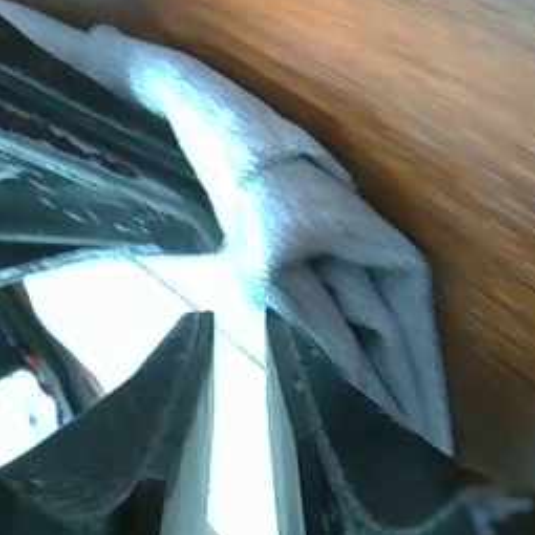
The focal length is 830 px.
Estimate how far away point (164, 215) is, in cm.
13.8
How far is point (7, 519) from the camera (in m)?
0.037
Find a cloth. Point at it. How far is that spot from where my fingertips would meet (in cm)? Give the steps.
Where the fingertips would meet: pixel (239, 324), depth ≈ 14.9 cm
Cloth: pixel (311, 252), depth ≈ 11.4 cm
Forward = object depth - fingertip depth = 11.4 - 14.9 = -3.5 cm
Right of the fingertips ≈ 1.0 cm
Down from the fingertips ≈ -1.4 cm
Total distance = √(forward² + right² + down²) = √((-3.5)² + 1.0² + (-1.4)²) = 3.9 cm
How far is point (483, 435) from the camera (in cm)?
12.2
